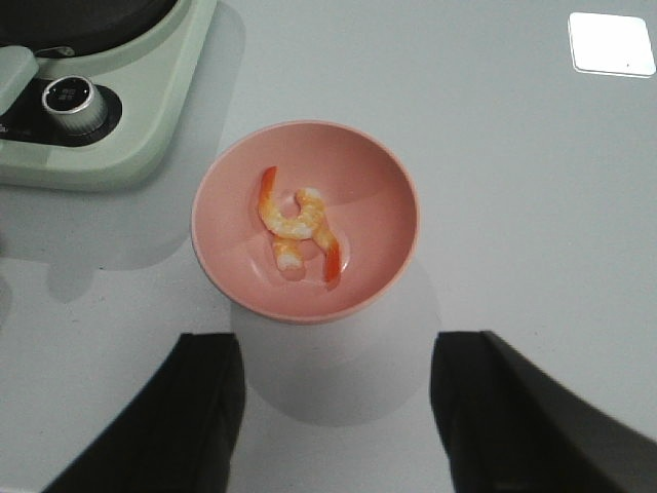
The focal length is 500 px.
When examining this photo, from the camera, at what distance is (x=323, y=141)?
33.2 cm

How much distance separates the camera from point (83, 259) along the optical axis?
0.351 metres

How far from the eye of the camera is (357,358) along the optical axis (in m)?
0.318

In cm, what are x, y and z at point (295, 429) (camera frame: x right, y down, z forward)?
(-1.8, 11.5, 29.9)

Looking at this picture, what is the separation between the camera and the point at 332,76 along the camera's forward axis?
42.7 centimetres

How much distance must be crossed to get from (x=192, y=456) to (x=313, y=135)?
0.272m

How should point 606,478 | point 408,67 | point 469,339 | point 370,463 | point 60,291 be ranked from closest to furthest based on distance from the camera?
1. point 606,478
2. point 469,339
3. point 370,463
4. point 60,291
5. point 408,67

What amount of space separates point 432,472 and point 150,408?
244mm

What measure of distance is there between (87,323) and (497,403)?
0.304 metres

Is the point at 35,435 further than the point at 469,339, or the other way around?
the point at 35,435

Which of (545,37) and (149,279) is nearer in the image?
(149,279)

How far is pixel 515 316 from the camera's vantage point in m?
0.329

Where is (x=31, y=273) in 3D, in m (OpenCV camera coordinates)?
(-0.199, 0.026, 0.345)

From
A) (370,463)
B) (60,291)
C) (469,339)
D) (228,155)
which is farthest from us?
(60,291)

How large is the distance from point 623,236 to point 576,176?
55mm

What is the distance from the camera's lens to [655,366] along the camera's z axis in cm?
31.4

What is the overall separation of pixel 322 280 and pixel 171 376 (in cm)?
23.8

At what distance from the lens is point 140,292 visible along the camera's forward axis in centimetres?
34.0

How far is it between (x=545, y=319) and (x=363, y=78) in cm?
23.7

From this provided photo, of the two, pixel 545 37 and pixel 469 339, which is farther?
pixel 545 37

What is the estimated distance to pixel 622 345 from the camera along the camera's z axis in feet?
1.051

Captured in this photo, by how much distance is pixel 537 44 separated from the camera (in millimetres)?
441

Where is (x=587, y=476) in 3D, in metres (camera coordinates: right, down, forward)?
(0.036, 0.033, 0.069)
